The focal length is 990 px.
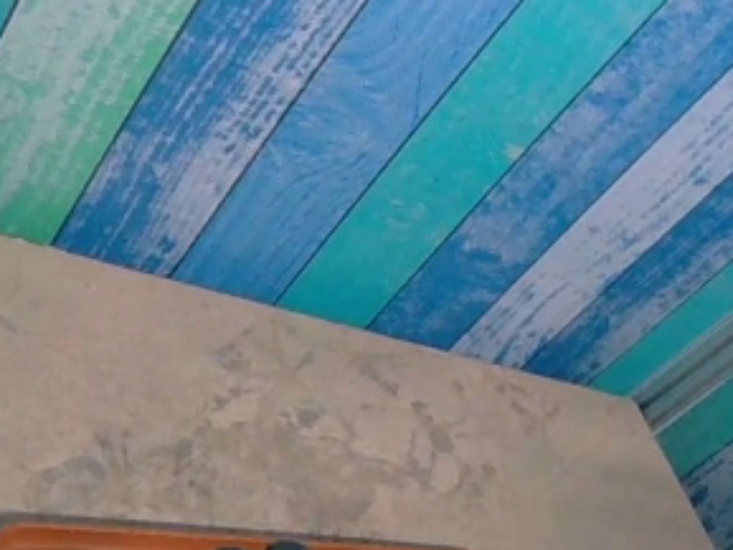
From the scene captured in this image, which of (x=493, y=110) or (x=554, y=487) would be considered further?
(x=554, y=487)

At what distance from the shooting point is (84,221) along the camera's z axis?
65.7 centimetres

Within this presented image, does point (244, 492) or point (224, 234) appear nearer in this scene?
point (244, 492)

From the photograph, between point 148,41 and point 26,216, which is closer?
point 148,41

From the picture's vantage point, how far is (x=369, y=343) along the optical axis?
2.586 feet

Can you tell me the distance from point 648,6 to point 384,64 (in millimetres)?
182

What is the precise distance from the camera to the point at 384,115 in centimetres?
67.5

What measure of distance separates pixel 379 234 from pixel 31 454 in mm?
332

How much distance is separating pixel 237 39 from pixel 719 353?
0.62 m

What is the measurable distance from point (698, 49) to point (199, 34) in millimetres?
358

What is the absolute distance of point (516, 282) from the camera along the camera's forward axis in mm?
854

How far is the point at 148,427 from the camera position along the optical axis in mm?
584

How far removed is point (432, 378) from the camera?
0.81m

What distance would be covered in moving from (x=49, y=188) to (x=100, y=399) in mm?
149

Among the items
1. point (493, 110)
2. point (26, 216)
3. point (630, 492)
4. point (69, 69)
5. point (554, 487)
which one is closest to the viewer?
point (69, 69)

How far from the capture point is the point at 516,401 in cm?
86.9

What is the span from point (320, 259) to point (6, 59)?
0.956 ft

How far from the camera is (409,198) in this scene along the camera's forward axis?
0.74 metres

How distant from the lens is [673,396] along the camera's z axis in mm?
1025

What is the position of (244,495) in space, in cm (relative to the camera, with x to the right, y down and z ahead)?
(-7.4, 13.3, 59.7)

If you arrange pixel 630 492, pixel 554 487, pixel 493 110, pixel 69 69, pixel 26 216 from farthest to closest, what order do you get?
pixel 630 492
pixel 554 487
pixel 493 110
pixel 26 216
pixel 69 69

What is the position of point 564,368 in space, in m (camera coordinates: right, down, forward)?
(0.186, 0.089, 0.972)

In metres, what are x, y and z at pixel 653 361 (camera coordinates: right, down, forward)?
(0.278, 0.084, 1.011)
